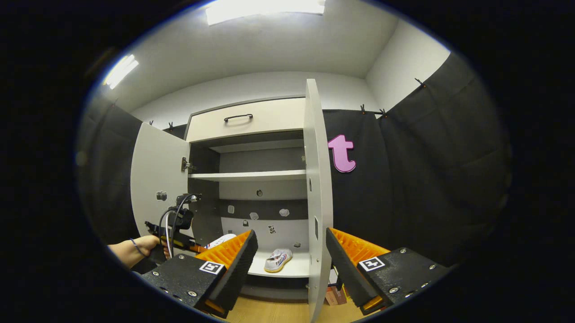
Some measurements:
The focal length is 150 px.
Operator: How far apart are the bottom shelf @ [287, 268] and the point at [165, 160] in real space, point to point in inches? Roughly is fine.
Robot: approx. 27 inches
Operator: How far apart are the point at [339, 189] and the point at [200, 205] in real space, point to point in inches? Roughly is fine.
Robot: approx. 32 inches
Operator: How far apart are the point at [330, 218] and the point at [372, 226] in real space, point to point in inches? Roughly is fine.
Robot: approx. 34 inches
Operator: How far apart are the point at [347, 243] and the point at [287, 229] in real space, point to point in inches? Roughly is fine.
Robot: approx. 28 inches
